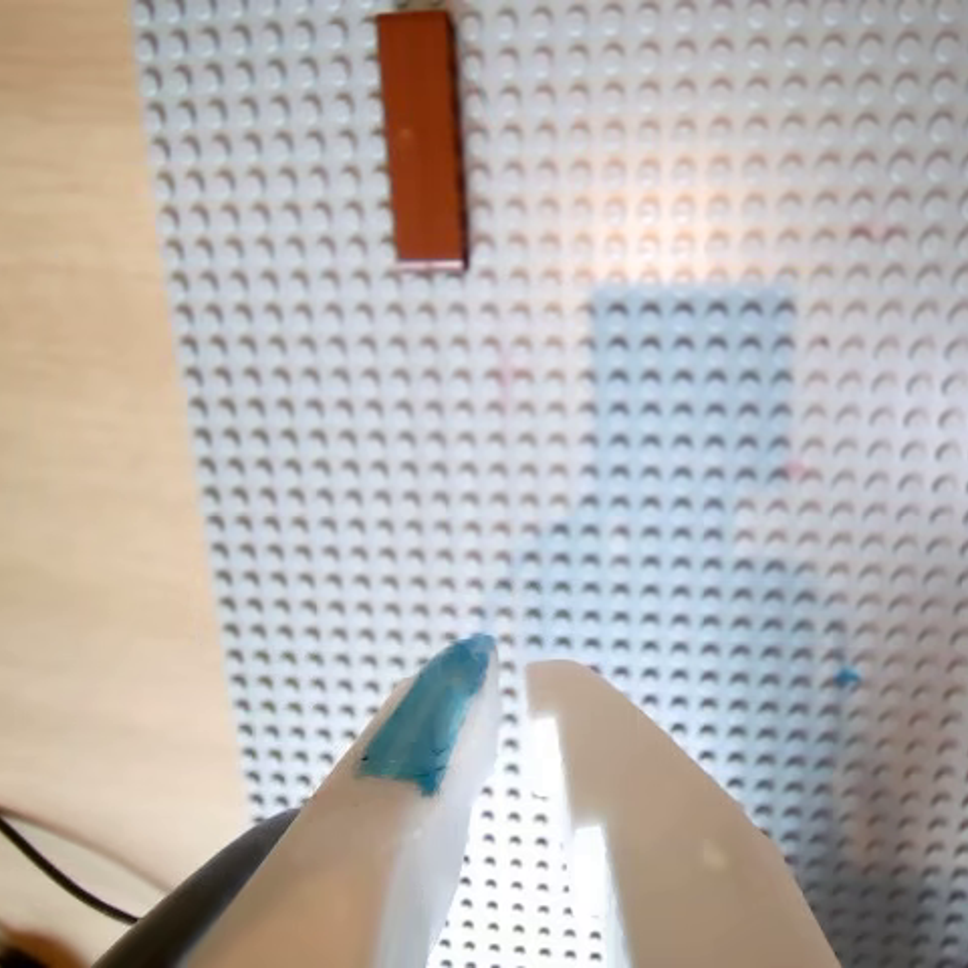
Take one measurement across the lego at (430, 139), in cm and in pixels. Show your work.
Physical size ≈ 1.6 cm
Edge pixels: (385, 142), (462, 137)
Size in the image = √((462 − 385)² + (142 − 137)²) = 77 px
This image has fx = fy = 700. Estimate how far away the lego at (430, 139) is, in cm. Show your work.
Distance from the camera = focal length × physical size ÷ size in the image = 700 × 1.6 ÷ 77 = 14.5 cm
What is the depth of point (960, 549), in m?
0.157
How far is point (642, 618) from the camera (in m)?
0.173
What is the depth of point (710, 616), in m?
0.171
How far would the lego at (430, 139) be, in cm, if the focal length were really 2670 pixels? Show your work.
Distance from the camera = focal length × physical size ÷ size in the image = 2670 × 1.6 ÷ 77 = 55.5 cm
